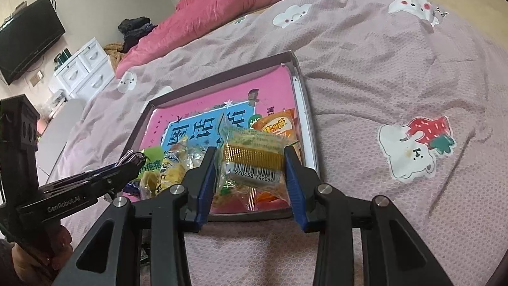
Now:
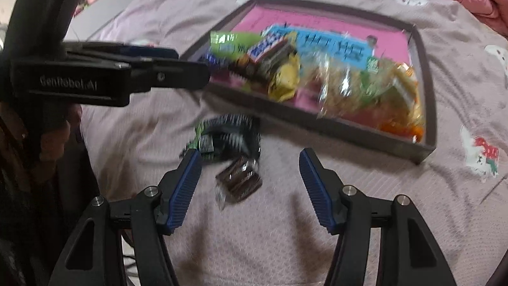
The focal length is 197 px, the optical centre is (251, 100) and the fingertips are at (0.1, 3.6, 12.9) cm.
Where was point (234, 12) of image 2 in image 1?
[138, 124]
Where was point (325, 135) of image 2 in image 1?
[218, 222]
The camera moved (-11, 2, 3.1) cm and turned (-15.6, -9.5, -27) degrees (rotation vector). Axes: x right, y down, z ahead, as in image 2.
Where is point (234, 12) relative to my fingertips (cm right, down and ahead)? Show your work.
In image 1: (138, 124)
Lens distortion: too large to triangulate
Depth ≈ 31.1 cm
Right of the camera ≈ -2.9 cm
Down from the camera ≈ -15.0 cm
From the fingertips = (right, down, depth) − fingertips = (-2.9, -15.0, 31.1) − (0.1, 3.6, 12.9) = (-3.0, -18.6, 18.2) cm
Would closing now pinch that exact spot? no
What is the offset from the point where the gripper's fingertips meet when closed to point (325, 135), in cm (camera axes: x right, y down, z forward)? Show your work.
In image 1: (218, 222)
Lens distortion: too large to triangulate
Depth ≈ 16.7 cm
Right of the camera ≈ 6.6 cm
Down from the camera ≈ 3.1 cm
From the fingertips = (right, down, depth) − fingertips = (6.6, 3.1, 16.7) − (0.1, 3.6, 12.9) = (6.5, -0.5, 3.8) cm
Would closing now pinch that exact spot? no
